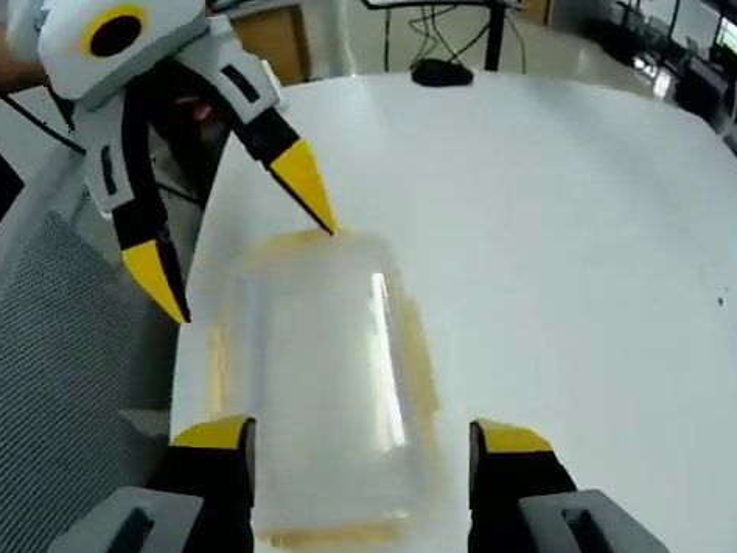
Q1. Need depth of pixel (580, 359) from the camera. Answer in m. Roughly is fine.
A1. Roughly 0.22 metres.

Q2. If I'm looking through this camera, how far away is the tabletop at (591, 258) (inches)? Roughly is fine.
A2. Roughly 10 inches.

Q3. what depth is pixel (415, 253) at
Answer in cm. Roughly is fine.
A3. Roughly 28 centimetres.

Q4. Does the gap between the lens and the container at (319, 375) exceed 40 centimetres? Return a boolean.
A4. False

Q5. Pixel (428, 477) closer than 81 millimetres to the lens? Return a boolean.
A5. False

